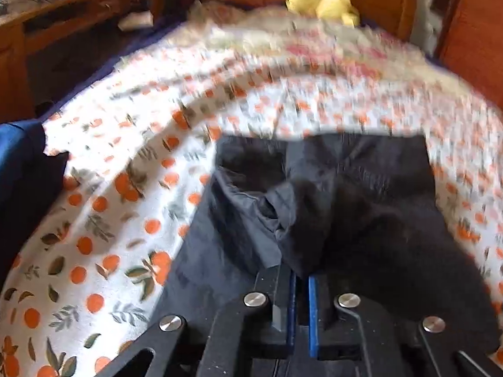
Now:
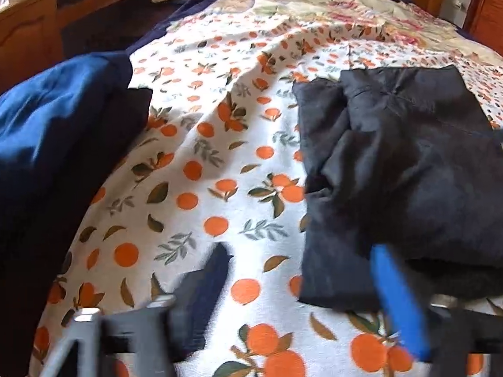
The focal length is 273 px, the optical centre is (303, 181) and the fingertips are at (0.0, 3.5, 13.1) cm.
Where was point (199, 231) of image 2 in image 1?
[82, 306]
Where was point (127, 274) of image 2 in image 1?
[32, 334]
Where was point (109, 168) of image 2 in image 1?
[26, 235]
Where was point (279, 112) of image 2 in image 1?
[178, 178]
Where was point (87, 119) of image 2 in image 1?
[4, 195]
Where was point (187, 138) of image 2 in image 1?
[83, 214]
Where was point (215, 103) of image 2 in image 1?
[117, 171]
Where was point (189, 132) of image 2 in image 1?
[86, 206]
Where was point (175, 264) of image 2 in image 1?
[62, 332]
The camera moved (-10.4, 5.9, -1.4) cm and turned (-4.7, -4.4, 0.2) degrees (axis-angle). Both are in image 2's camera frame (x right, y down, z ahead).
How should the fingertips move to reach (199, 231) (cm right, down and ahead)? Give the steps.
In image 1: (82, 306)
Lens distortion: too large to triangulate
Depth: about 20.4 cm
Right of the camera: about -8.3 cm
Down from the camera: about 4.0 cm
From the fingertips = (right, down, depth) - fingertips = (-8.3, 4.0, 20.4) - (0.0, 3.5, 13.1) = (-8.3, 0.5, 7.3) cm
If I closed now, would that point be between the fingertips? no
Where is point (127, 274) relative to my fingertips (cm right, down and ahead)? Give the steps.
In image 1: (32, 334)
Lens distortion: too large to triangulate
Depth: about 16.0 cm
Right of the camera: about -12.8 cm
Down from the camera: about 6.7 cm
From the fingertips = (right, down, depth) - fingertips = (-12.8, 6.7, 16.0) - (0.0, 3.5, 13.1) = (-12.8, 3.2, 2.9) cm
If I closed now, would that point be between the fingertips? no
